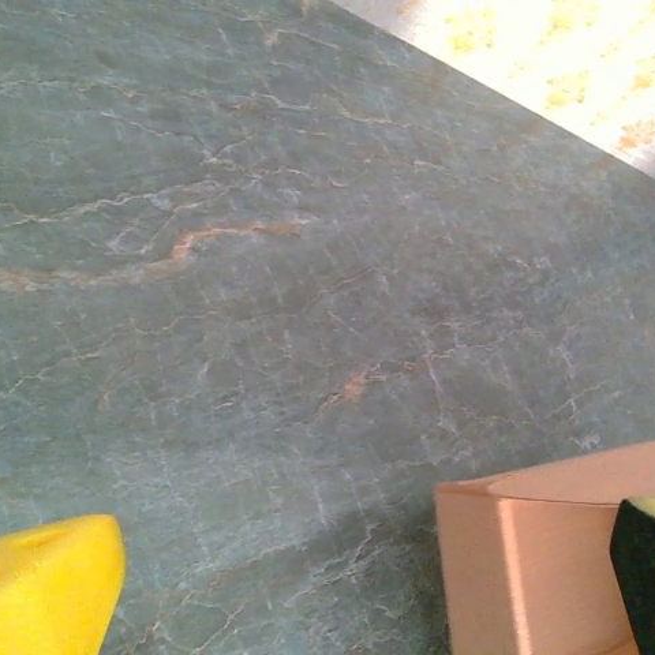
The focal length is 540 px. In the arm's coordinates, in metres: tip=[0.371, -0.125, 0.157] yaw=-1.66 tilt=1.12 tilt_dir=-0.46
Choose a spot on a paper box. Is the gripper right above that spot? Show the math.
Paper box: at (524, 613)
Spot straight below the gripper: (138, 591)
Offset right in the image ≈ 0.121 m
Offset up in the image ≈ -0.007 m
Image right, in the arm's axes = (cos(yaw), sin(yaw)) = (cos(-1.66), sin(-1.66)) = (-0.089, -0.996)
Image up, in the arm's axes = (-sin(yaw), cos(yaw)) = (0.996, -0.089)
Move = offset right × image right + offset up × image up = 0.121 × (-0.089, -0.996) + (-0.007) × (0.996, -0.089) = (-0.018, -0.120) m
Goal = tip + move = (0.371, -0.125) + (-0.018, -0.120) = (0.353, -0.245) m
Distance to move = √((-0.018)² + (-0.120)²) = 0.121 m
Lined up (within 0.02 m)? 0.121 ≥ 0.02, so no
